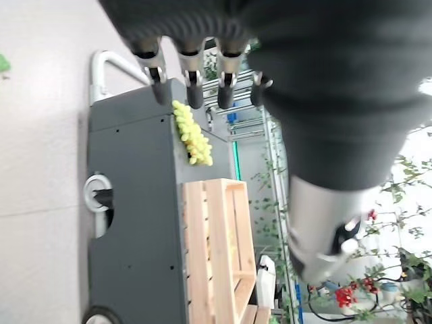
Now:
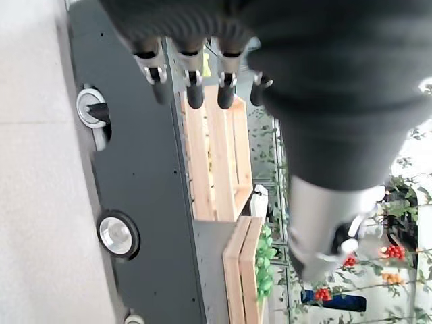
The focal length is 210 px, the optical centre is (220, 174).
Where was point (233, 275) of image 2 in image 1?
out of view
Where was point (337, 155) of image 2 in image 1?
on the gripper
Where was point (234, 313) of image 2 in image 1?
out of view
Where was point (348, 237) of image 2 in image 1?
on the gripper
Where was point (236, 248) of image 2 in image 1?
out of view
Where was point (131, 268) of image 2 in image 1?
out of view
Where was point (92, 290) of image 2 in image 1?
out of view
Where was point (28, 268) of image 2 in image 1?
out of view
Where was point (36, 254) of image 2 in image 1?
out of view
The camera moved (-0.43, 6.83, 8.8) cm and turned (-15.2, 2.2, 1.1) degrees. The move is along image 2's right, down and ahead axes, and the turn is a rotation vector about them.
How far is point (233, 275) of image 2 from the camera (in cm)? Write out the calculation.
In image 1: out of view, so can't triangulate
Depth ~ 74.1 cm
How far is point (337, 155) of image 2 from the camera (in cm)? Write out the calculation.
In image 1: it moves with the camera, so can't triangulate
Depth ~ 6.5 cm
